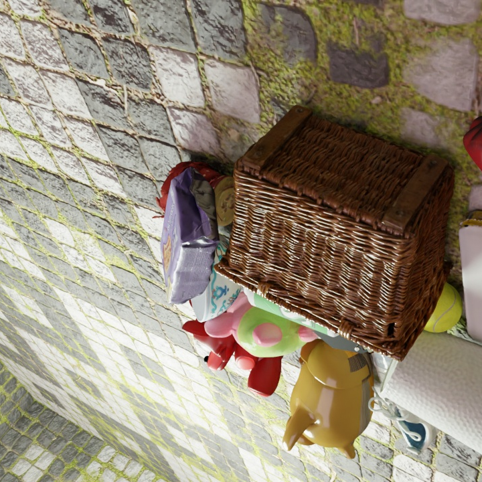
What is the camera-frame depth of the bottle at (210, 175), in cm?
85.6
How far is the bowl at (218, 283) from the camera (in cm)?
94.4
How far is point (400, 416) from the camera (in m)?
0.907
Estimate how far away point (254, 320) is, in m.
0.943
